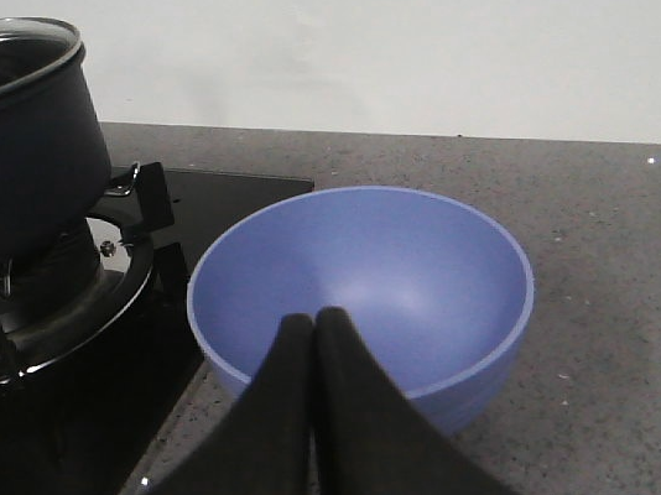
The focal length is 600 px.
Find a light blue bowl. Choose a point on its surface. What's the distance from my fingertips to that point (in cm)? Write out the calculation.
Where the fingertips would meet: pixel (320, 355), depth ≈ 11.7 cm
Light blue bowl: pixel (431, 279), depth ≈ 31.3 cm
Ahead = object depth - fingertip depth = 31.3 - 11.7 = 19.6 cm
Right of the fingertips ≈ 5.9 cm
Down from the fingertips ≈ 1.4 cm
Total distance = √(ahead² + right² + down²) = √(19.6² + 5.9² + 1.4²) = 20.5 cm
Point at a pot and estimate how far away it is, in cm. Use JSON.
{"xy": [12, 166], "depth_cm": 29.1}
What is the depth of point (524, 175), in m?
0.47
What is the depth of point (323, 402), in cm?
8.8
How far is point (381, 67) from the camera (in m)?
0.53
